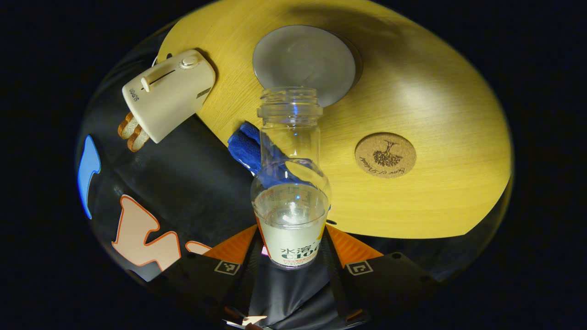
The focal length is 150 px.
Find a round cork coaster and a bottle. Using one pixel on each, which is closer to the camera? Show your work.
Round cork coaster: pixel (384, 150), depth ~ 16.9 cm
Bottle: pixel (290, 187), depth ~ 8.7 cm
Compare the depths: 8.7 < 16.9
Closer to the camera: bottle
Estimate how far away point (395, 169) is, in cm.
18.0
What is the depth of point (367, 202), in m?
0.301
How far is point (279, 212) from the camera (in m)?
0.088
